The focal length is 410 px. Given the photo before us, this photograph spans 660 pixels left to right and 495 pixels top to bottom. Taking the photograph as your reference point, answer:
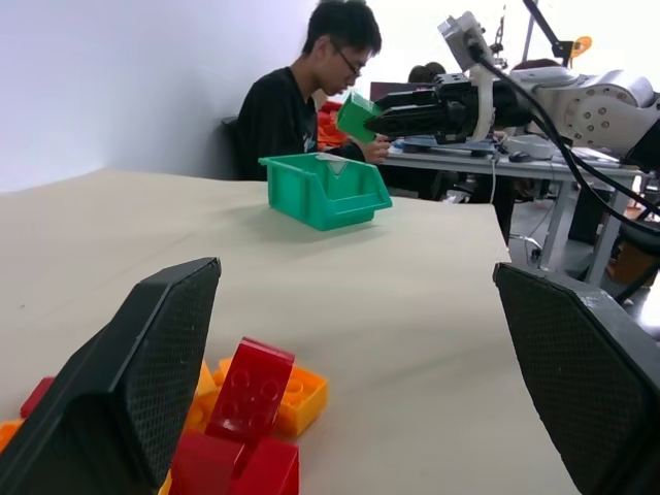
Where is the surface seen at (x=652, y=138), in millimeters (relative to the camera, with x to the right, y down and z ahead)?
(250, -85, 312)

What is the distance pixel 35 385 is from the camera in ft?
0.823

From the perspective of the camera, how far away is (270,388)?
19.9 cm

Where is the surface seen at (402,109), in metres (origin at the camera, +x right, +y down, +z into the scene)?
(0.064, -0.122, 0.356)

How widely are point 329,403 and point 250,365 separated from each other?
0.069 metres

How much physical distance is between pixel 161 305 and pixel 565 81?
14.84 inches

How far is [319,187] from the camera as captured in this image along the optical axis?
1.750 feet

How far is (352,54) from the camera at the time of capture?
960 mm

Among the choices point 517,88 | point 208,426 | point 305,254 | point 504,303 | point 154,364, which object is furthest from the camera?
point 305,254

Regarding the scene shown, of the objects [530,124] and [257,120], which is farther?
[257,120]

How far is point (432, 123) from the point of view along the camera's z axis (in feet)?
1.162

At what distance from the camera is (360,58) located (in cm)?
96.6

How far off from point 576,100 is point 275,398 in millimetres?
325

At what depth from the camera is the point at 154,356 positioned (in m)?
0.065

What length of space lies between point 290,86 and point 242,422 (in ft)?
3.127

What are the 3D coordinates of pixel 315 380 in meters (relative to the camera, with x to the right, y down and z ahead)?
(-0.008, 0.075, 0.232)

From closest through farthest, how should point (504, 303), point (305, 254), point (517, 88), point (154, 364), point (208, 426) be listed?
point (154, 364)
point (504, 303)
point (208, 426)
point (517, 88)
point (305, 254)

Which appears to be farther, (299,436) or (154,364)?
(299,436)

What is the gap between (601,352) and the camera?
0.064m

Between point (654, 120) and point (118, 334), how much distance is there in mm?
389

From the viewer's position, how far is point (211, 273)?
95mm

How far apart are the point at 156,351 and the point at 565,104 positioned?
37.3cm

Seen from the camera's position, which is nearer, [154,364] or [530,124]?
[154,364]
